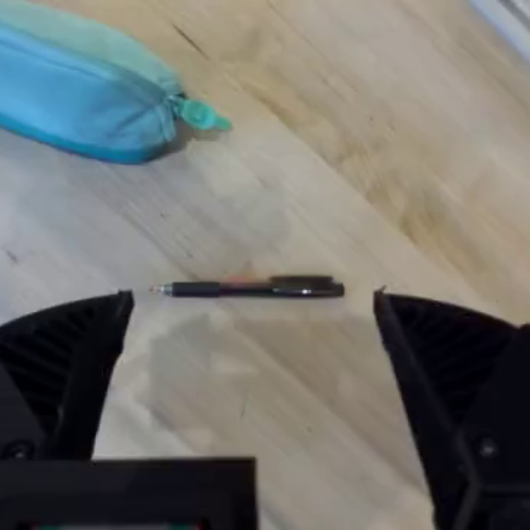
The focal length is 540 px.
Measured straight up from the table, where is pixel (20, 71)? It's 79 mm up.
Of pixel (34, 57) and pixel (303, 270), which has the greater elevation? It's pixel (34, 57).
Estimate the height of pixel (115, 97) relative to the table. Its height is 74 mm.
